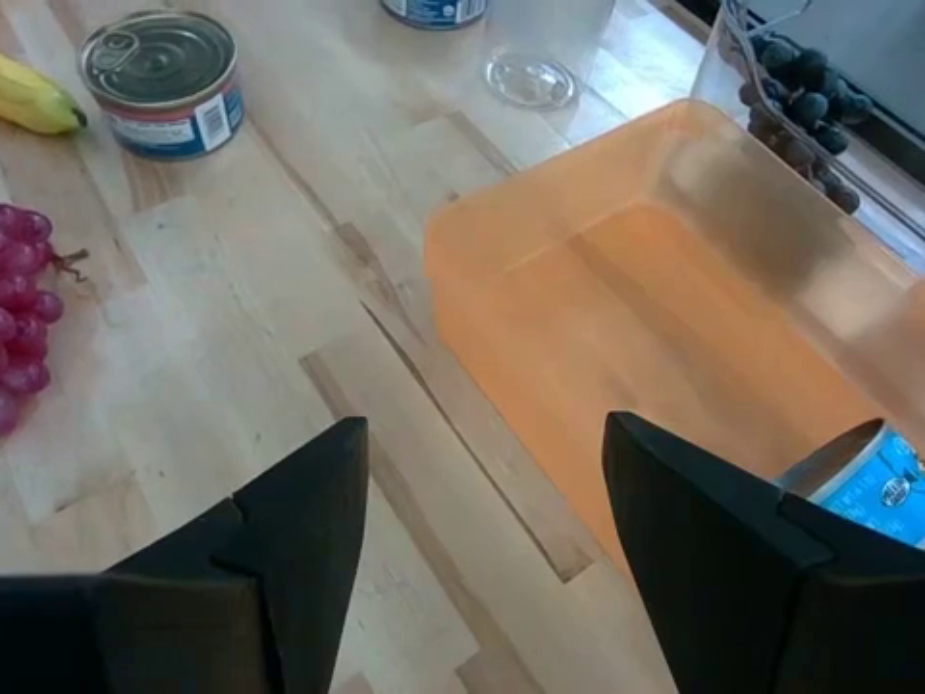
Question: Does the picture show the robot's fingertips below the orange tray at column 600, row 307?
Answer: Yes.

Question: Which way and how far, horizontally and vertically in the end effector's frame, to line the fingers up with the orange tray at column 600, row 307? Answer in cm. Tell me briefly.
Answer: Move 7.6 cm right and 4.7 cm down.

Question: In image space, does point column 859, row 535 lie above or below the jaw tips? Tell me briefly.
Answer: In the image, point column 859, row 535 is below the jaw tips.

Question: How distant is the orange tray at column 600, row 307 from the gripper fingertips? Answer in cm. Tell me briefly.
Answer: I estimate 24.7 cm.

